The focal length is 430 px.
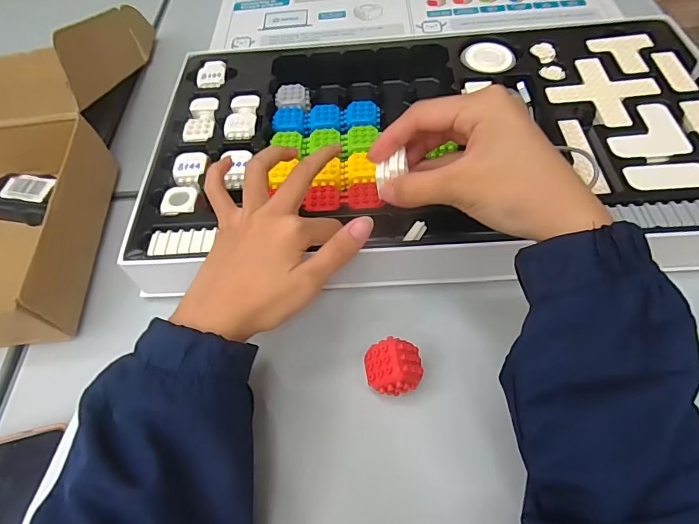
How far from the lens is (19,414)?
1.165 ft

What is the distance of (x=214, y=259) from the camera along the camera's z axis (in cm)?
30.1

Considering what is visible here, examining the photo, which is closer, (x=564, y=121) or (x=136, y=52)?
(x=564, y=121)

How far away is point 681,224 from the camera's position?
1.087 ft

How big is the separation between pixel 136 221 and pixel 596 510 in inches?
14.72

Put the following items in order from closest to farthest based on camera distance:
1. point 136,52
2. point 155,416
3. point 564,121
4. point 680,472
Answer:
point 680,472 → point 155,416 → point 564,121 → point 136,52

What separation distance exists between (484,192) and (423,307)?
138 millimetres

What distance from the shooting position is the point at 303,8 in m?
0.620

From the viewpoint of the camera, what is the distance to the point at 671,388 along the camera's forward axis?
196 millimetres

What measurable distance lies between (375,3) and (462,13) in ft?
0.404

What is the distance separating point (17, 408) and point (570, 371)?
413 millimetres

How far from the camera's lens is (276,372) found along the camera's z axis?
34.4 cm

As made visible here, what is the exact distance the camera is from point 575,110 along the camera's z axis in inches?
16.38

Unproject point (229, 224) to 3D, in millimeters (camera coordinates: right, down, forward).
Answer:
(-87, -28, 315)

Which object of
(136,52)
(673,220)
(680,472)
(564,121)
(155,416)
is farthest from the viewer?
(136,52)

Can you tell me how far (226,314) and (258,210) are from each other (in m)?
0.079

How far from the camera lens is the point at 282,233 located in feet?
0.951

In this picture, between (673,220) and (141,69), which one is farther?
(141,69)

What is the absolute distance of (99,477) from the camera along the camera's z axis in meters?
0.232

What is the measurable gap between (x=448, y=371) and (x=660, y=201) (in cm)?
21.8

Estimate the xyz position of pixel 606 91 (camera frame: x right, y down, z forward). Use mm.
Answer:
(249, -164, 419)

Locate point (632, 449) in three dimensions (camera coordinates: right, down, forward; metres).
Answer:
(0.129, 0.086, 0.198)

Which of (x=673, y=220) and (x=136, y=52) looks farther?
(x=136, y=52)
